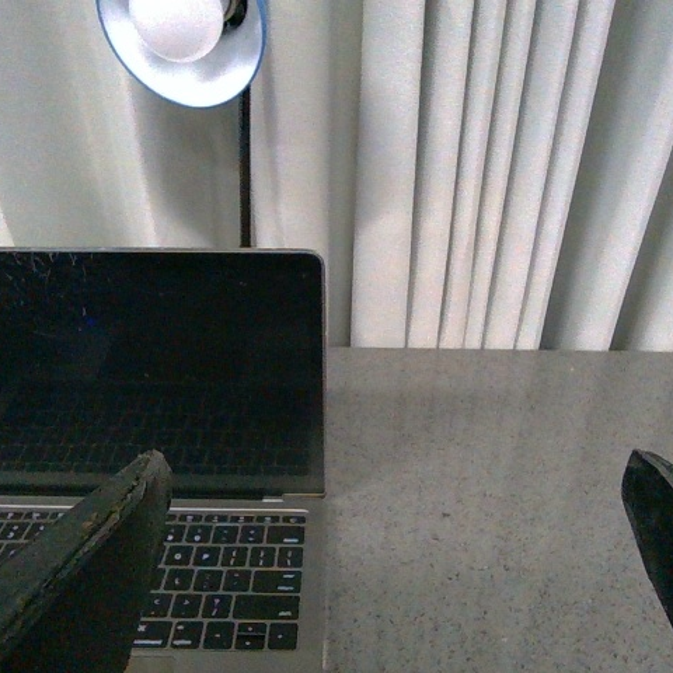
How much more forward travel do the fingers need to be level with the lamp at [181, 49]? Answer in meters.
~0.330 m.
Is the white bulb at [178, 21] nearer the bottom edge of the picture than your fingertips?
No.
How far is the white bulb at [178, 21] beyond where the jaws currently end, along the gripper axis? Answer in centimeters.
~32.9 cm.
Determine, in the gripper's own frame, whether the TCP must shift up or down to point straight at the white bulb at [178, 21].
Up.
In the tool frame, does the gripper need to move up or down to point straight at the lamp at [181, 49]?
Up.
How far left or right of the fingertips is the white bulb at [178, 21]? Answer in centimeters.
Left 11.1 cm.
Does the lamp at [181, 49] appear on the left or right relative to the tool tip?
Left.
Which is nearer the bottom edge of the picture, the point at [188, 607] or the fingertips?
The point at [188, 607].
